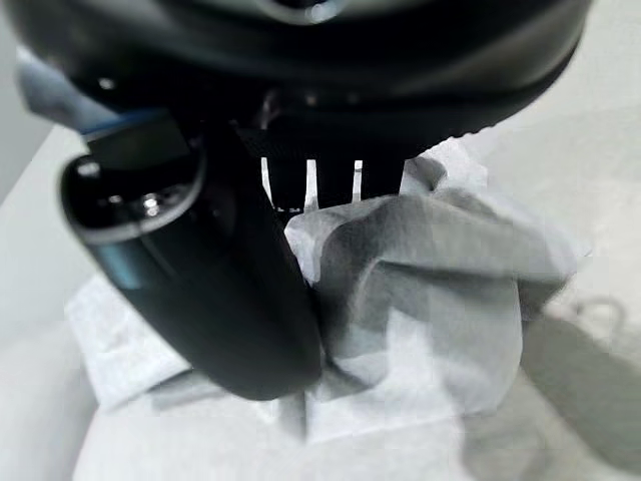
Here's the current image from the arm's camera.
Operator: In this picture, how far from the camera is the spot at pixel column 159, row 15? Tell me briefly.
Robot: Estimated at 4.4 cm.
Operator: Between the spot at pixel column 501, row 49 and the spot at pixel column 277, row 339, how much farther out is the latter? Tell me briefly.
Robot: 2.2 cm farther.
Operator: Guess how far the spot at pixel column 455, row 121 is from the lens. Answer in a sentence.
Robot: Its depth is about 6.5 cm.
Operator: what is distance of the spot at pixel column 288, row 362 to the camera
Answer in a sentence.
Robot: It's 7.9 cm away.
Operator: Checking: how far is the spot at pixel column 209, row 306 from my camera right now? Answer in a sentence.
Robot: The camera is 6.0 cm from the spot at pixel column 209, row 306.
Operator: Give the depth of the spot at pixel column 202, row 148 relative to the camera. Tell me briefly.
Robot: Looks like 5.2 cm.
